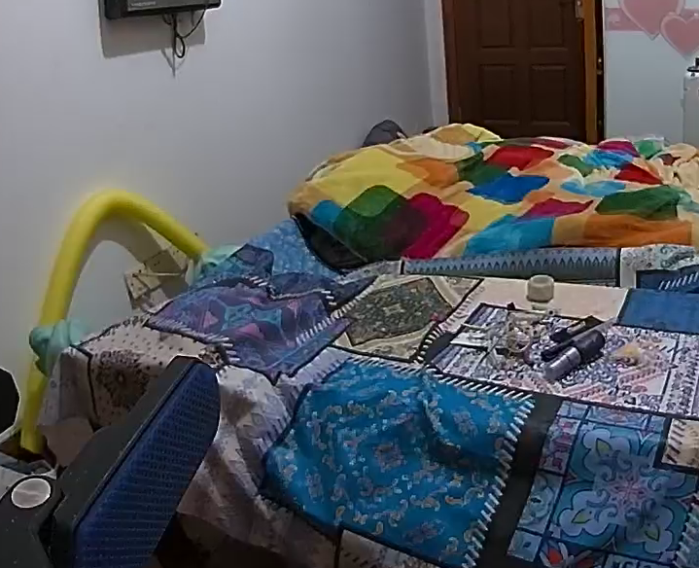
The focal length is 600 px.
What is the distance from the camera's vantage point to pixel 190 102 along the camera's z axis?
1670mm

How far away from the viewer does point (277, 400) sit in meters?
0.675

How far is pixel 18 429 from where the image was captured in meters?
1.260

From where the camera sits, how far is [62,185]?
1334 millimetres

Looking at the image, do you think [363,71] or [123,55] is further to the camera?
[363,71]

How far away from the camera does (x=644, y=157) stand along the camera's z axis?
1360 millimetres

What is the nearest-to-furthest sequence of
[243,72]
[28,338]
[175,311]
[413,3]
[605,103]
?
1. [175,311]
2. [28,338]
3. [243,72]
4. [605,103]
5. [413,3]

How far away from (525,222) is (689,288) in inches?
12.31

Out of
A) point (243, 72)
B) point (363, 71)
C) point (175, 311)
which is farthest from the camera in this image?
point (363, 71)

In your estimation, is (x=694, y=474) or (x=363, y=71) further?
(x=363, y=71)

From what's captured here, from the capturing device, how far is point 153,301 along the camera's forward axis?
5.380 feet

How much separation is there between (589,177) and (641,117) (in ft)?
4.062

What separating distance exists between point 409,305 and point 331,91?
5.542 ft

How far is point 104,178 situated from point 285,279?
75.7 cm

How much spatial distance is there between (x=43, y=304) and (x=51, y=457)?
355 mm

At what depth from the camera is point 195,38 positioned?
164.0 centimetres

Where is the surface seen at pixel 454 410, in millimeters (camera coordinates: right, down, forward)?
(105, 133, 610)

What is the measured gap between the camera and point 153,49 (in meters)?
1.506

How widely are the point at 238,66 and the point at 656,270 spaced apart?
1.485 meters

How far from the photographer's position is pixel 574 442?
0.537m

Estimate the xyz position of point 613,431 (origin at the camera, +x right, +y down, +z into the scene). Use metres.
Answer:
(0.247, 0.150, 0.529)

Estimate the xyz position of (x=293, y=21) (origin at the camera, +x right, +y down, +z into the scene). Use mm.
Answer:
(-232, -938, 2040)

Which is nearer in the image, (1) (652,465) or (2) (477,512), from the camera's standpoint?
(1) (652,465)
